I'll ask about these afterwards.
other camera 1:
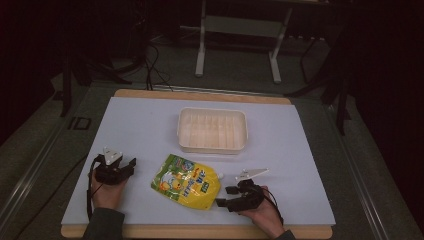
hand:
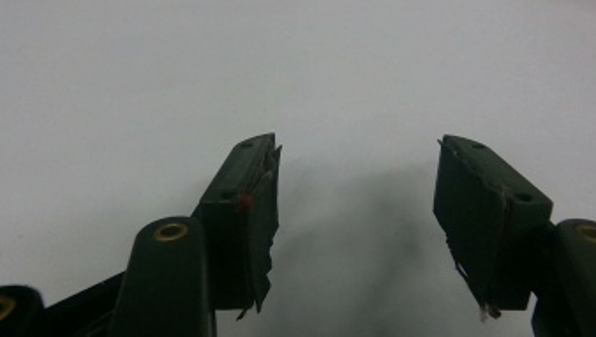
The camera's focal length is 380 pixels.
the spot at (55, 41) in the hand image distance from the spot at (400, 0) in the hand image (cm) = 16.4
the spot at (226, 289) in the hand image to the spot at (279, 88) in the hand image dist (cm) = 9.8
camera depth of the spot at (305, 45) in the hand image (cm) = 17.0
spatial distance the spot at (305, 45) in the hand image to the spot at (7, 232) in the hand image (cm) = 12.9
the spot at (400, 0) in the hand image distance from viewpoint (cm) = 18.5
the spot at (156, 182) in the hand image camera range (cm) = 13.5
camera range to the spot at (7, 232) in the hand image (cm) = 12.8
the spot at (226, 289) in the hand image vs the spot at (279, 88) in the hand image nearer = spot at (226, 289) in the hand image
